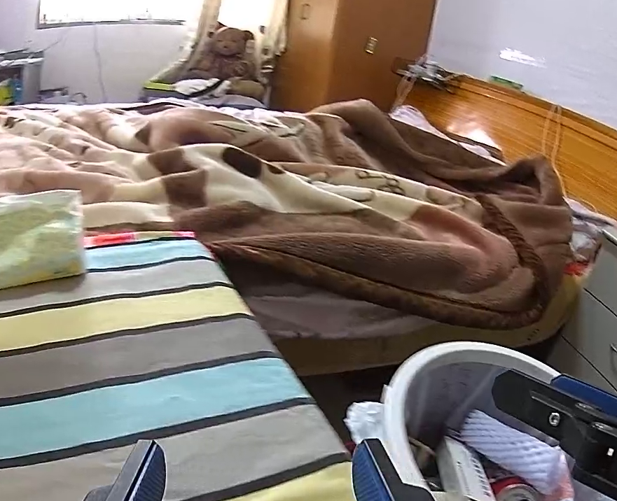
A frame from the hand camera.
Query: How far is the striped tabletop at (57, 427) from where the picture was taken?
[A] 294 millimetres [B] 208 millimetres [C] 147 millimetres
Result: B
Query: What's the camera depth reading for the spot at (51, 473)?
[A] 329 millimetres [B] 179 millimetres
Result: B
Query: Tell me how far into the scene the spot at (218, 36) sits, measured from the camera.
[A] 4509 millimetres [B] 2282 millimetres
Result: B
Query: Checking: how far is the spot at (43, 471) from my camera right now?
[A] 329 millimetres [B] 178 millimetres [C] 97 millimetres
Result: B
